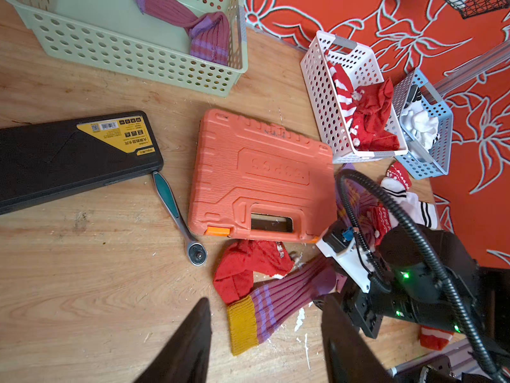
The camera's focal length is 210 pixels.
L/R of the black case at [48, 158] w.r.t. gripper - Left
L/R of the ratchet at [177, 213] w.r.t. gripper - Left
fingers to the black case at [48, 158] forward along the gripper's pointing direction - 18.5 cm
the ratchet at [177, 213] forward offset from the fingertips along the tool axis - 21.0 cm
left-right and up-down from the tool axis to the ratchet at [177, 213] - Left by 13.2 cm, down by 9.3 cm
